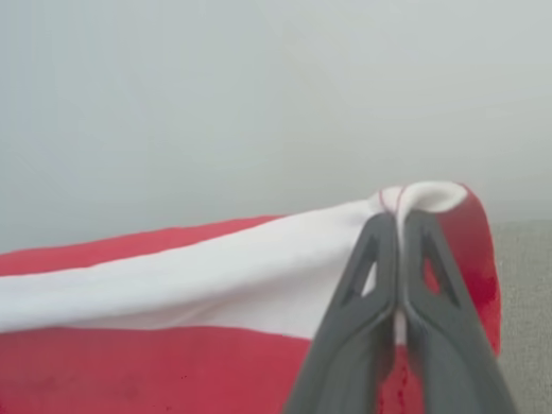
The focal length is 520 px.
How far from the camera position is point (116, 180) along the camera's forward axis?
0.757 metres

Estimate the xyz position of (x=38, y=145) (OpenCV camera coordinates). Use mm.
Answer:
(-293, -78, 767)

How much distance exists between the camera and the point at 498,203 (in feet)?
1.873

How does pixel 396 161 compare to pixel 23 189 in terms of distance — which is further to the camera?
pixel 23 189

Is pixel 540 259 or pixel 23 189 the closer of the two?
pixel 540 259

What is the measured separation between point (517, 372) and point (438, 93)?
33.3cm

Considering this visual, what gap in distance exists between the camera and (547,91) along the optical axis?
1.596ft

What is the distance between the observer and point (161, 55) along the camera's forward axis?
24.73 inches

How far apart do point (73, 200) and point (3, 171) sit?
0.099 meters

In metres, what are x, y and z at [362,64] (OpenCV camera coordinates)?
(0.090, -0.152, 0.548)

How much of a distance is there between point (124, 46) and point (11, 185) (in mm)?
305

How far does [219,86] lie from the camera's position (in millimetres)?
626

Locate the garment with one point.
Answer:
(5, 386)

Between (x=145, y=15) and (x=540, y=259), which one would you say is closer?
(x=540, y=259)

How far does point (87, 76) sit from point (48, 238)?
0.289 m

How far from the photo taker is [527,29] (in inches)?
18.26

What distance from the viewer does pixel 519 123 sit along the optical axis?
1.688ft

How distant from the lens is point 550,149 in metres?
0.516
